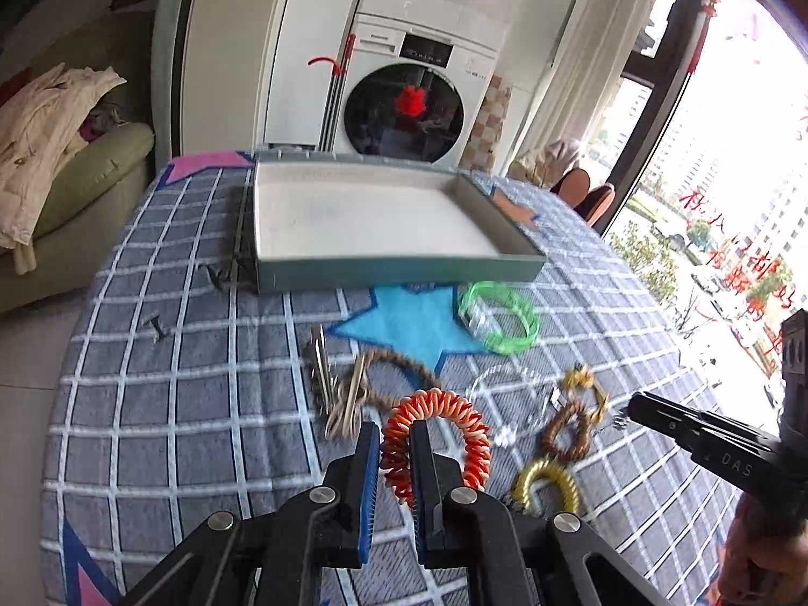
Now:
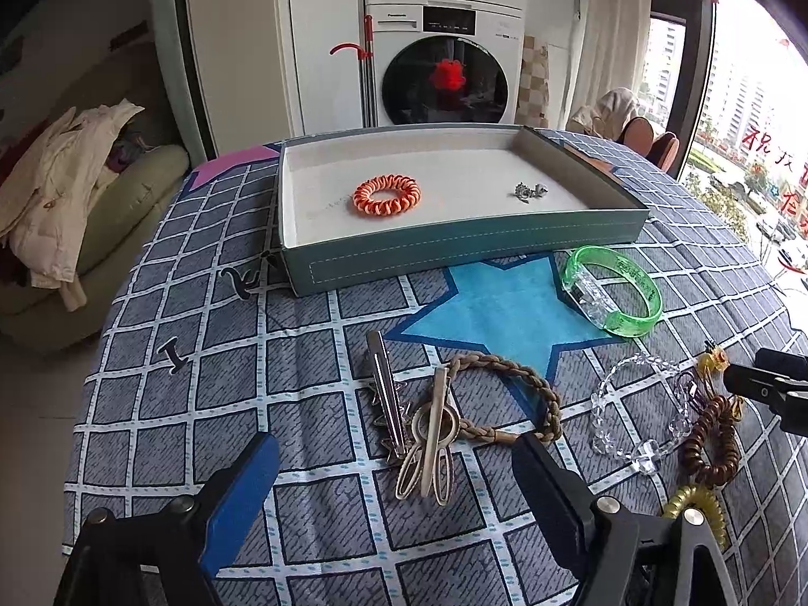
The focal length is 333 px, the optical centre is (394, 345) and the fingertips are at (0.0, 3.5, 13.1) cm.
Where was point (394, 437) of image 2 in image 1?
[325, 398]
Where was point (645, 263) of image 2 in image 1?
[535, 299]
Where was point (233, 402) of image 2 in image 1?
[209, 366]
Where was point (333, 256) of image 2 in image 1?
[291, 268]
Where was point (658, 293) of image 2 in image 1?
[537, 324]
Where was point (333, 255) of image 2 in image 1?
[291, 268]
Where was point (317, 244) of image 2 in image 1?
[282, 259]
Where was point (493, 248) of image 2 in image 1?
[410, 276]
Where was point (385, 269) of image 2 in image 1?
[327, 282]
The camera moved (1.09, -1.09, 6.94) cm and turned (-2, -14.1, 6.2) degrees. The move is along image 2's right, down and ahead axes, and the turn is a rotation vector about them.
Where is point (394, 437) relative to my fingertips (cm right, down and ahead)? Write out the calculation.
In image 1: (325, 398)
Lens distortion: small
Corrected for the turn = (325, 398) rotated by (2, 14.1, -6.2) degrees = (413, 388)
Disparity in y = 388 − 437 = -49 px
Pixels from centre = 388 − 345 = 43 px
Depth = (focal length × move down − pixels from centre × move ahead) ÷ disparity = (333 × (-1.09) − 43 × 6.94) ÷ (-49) = (-362.97 − 298.42) ÷ (-49) = -661.39 ÷ (-49) = 13.5 cm
Right of the camera = (x − centre x) × depth ÷ focal length = (394 − 394) × 13.5 ÷ 333 = 0.0 cm
Down from the camera = (y − centre y) × depth ÷ focal length = (437 − 345) × 13.5 ÷ 333 = 3.7 cm
Offset = (right, down, depth) − fingertips = (0.0, 3.7, 13.5) − (0.0, 3.5, 13.1) = (0.0, 0.2, 0.4) cm
Between the fingers? yes
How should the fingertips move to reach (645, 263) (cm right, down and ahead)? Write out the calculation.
In image 1: (535, 299)
Lens distortion: too large to triangulate
Estimated depth ≈ 21.4 cm
Right of the camera ≈ 21.0 cm
Down from the camera ≈ -6.9 cm
Offset = (right, down, depth) − fingertips = (21.0, -6.9, 21.4) − (0.0, 3.5, 13.1) = (21.0, -10.4, 8.3) cm
Between the fingers? no
